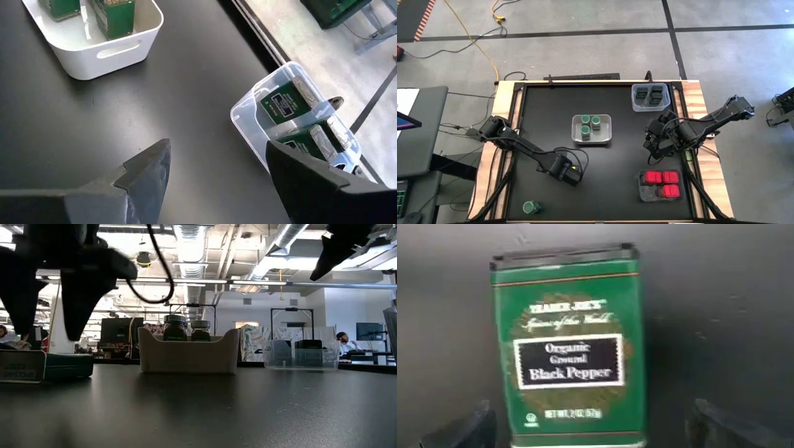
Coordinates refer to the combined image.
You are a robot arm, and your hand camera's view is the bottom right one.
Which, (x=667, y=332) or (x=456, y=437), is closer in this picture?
(x=456, y=437)

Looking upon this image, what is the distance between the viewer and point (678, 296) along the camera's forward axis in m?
0.16

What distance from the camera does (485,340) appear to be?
0.17 m

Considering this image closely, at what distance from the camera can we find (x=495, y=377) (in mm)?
173

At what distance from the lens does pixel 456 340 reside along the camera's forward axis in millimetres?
169

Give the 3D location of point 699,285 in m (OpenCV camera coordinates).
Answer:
(0.048, -0.023, 0.158)

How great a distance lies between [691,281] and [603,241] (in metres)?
0.05

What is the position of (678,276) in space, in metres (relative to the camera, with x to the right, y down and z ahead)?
(0.039, -0.028, 0.157)

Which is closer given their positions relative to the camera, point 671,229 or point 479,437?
point 479,437

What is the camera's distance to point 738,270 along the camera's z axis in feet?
0.51

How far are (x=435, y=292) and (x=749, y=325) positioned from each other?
16.1cm

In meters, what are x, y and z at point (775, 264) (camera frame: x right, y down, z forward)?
(0.081, -0.032, 0.154)

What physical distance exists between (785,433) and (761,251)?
9.3cm

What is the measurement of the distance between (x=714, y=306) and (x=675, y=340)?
0.02 m

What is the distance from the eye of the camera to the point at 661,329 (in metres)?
0.16

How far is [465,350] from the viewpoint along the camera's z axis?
0.558ft

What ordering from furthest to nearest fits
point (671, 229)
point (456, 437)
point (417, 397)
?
point (417, 397) → point (671, 229) → point (456, 437)

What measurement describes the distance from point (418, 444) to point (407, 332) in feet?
0.41

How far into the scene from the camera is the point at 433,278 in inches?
6.41

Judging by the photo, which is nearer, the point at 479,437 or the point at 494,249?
the point at 479,437

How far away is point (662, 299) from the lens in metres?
0.16

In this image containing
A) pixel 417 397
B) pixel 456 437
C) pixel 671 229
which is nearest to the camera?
pixel 456 437

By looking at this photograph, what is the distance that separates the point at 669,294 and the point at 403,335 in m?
0.15
